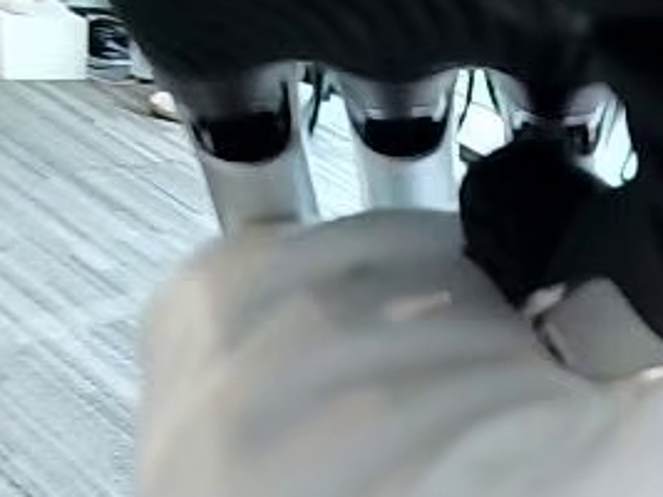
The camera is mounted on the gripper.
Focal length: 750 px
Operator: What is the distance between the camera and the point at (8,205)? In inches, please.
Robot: Around 57.2in.
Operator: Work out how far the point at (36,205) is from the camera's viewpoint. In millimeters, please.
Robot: It's about 1473mm away.
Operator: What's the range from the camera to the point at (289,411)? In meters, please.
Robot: Roughly 0.100m.
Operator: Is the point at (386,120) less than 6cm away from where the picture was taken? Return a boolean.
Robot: False
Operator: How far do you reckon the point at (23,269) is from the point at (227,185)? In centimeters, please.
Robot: I'd say 124.1cm.
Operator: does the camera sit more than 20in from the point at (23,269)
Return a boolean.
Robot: True
